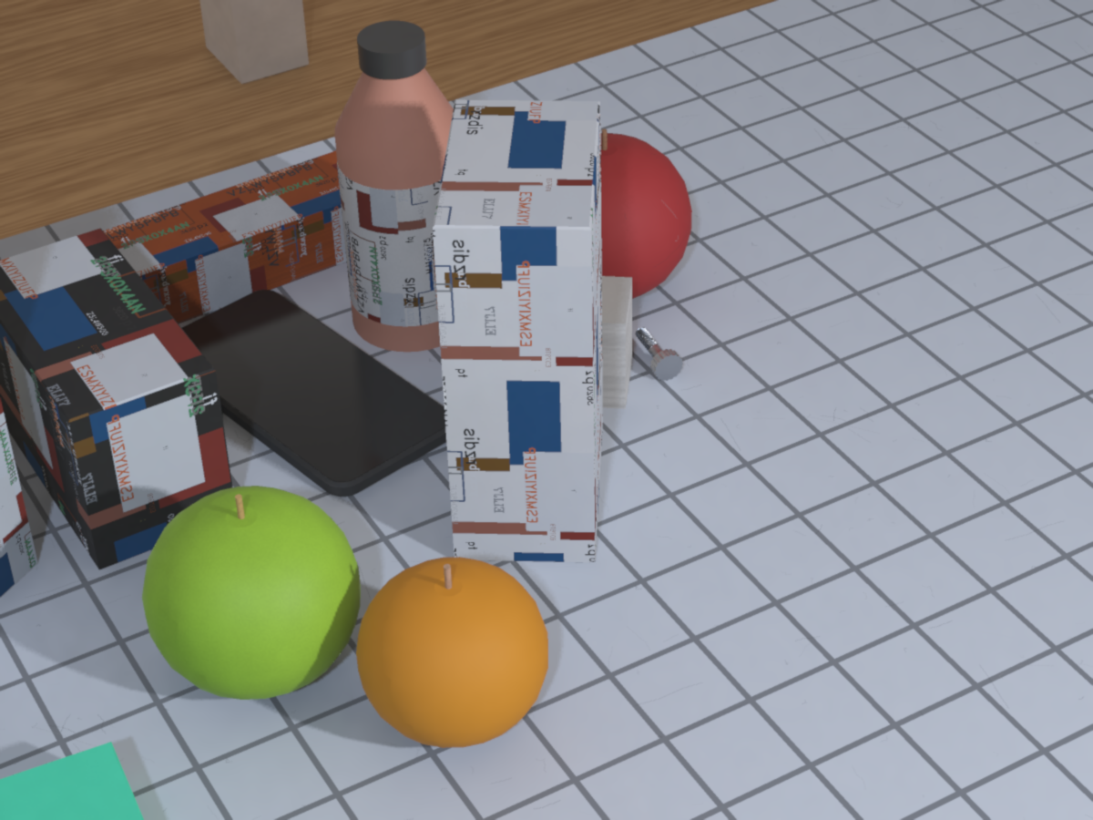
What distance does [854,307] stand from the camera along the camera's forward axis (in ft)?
3.40

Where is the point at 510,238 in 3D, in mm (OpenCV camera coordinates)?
(-13, -64, 797)

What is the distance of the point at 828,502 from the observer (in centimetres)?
92.4

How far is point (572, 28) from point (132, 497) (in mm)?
2043

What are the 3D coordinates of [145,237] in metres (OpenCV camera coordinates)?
(-0.193, -0.083, 1.033)

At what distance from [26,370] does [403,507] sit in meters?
0.17

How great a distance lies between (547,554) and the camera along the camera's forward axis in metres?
0.89

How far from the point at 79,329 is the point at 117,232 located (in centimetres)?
14.8

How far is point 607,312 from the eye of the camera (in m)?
0.95

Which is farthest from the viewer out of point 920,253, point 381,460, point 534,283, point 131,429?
point 920,253

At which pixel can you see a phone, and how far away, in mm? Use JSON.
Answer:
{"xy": [314, 394], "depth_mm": 978}

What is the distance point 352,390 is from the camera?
980mm

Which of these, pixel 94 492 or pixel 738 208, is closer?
pixel 94 492

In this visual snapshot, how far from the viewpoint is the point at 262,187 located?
1066mm

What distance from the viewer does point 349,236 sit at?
992 mm

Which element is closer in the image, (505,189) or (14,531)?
(505,189)

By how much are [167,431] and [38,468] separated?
0.304 ft

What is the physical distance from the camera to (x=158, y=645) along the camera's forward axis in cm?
81.5
